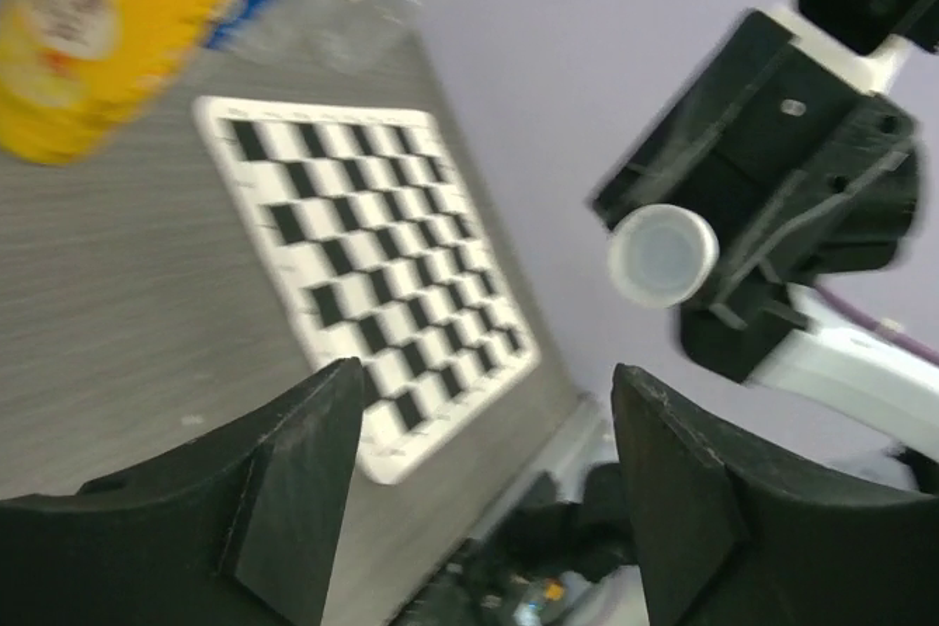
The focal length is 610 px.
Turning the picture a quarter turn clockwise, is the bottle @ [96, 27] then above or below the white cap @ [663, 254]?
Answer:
Above
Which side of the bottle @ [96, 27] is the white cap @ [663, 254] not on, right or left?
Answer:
Left
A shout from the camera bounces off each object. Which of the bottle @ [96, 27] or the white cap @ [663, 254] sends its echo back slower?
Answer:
The bottle
